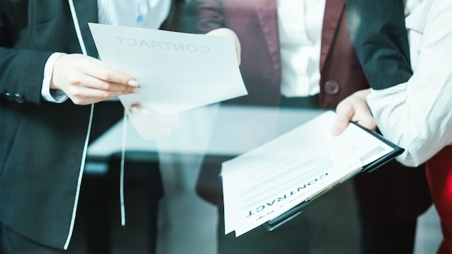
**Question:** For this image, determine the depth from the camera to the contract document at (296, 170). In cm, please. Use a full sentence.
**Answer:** The contract document at (296, 170) appears at a camera distance of 82.6 centimeters.

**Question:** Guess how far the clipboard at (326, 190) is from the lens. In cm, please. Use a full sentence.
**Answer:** The camera depth at the clipboard at (326, 190) is 76.0 centimeters.

